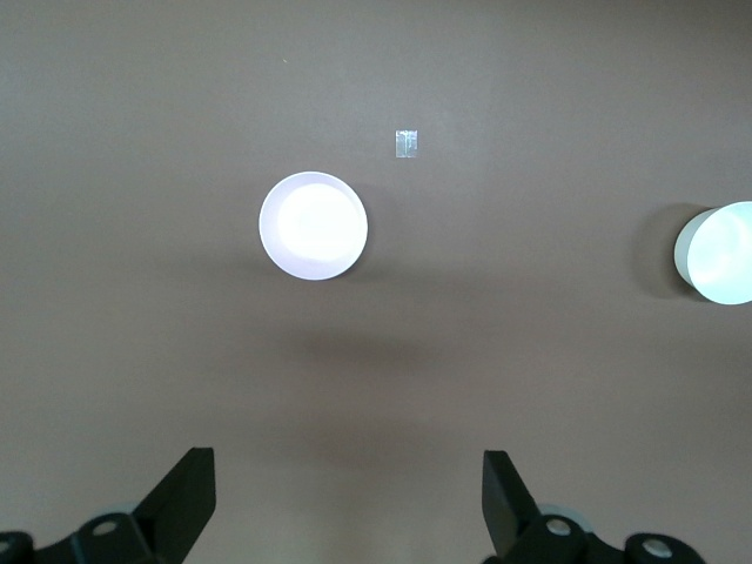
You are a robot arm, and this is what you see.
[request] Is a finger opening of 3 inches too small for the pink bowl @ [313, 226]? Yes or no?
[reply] yes
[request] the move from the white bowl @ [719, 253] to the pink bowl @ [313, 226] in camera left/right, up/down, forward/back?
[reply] left: 18.7 inches, then up: 1.3 inches, then forward: 0.4 inches
